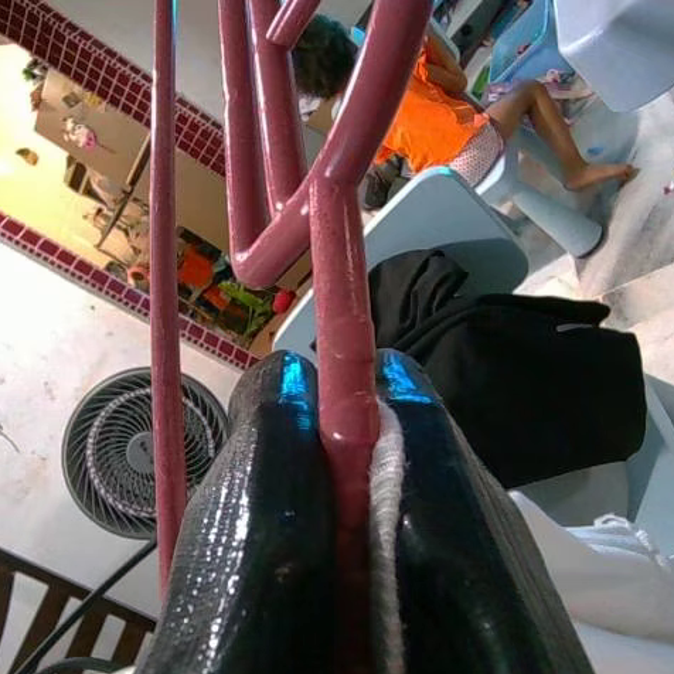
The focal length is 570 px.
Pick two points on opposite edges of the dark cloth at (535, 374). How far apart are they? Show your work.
Actual size ~ 27.5 cm
Edge pixels: (425, 251), (613, 461)
Size in the image = sqrt((613 - 425)**2 + (461 - 251)**2) = 282 px
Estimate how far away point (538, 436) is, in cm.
48.7
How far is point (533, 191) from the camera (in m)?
1.24
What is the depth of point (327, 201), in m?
0.08
